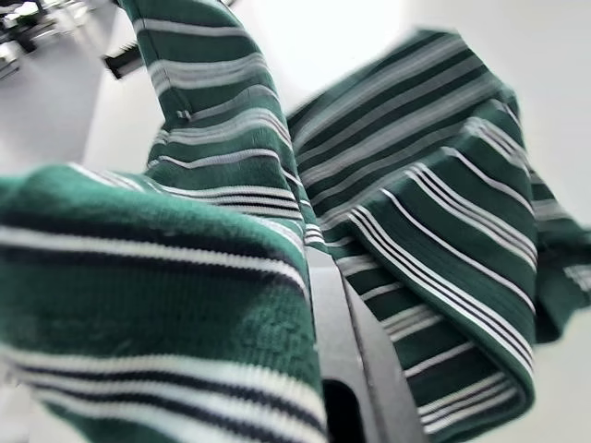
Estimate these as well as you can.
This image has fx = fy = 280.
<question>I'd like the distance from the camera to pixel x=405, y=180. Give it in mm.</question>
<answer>147mm</answer>
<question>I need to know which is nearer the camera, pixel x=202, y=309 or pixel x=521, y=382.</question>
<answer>pixel x=202, y=309</answer>
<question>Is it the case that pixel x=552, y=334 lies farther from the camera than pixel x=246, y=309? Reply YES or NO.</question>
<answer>YES</answer>
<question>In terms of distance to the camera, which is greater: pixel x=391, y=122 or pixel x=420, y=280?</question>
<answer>pixel x=391, y=122</answer>
